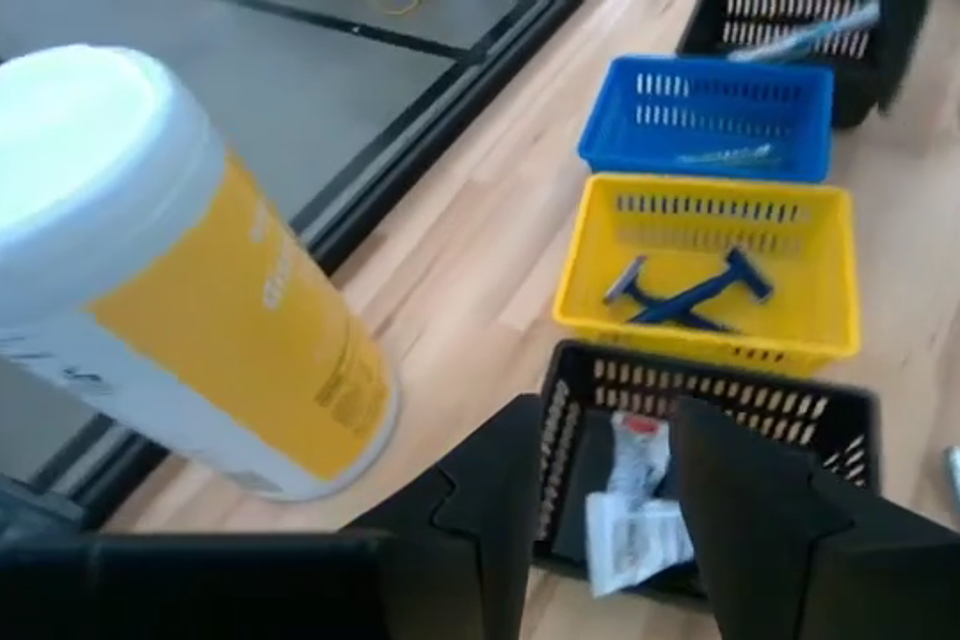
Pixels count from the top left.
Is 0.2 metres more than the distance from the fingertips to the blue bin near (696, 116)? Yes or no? No.
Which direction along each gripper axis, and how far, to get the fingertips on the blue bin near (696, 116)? 0.096 metres to the right, 0.056 metres up and 0.374 metres forward.
